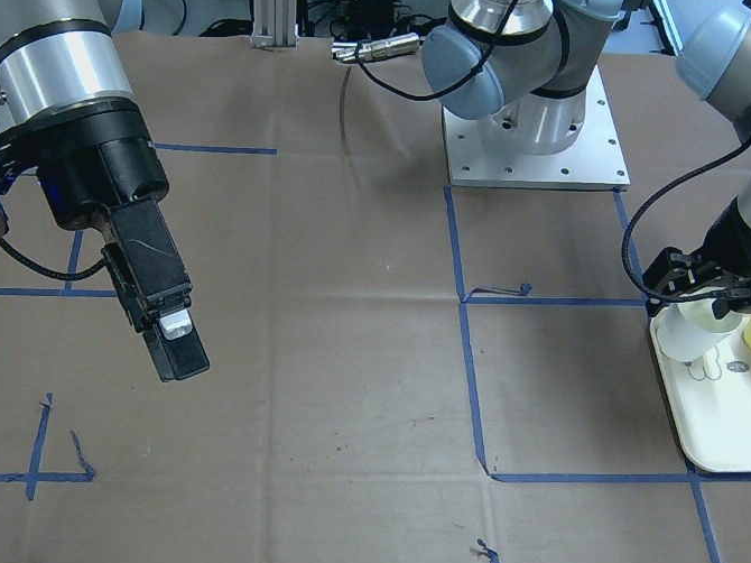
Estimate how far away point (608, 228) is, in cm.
104.9
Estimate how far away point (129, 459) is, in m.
0.86
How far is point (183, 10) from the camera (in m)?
2.28
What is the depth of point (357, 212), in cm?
104.3
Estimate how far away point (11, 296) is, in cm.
95.2
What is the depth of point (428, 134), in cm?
111.7
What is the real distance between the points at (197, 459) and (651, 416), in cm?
52.4
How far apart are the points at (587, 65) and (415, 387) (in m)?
0.47
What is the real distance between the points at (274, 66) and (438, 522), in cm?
72.2
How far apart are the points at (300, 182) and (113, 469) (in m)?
0.47
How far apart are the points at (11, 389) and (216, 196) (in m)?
0.36
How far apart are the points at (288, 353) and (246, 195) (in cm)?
24.9
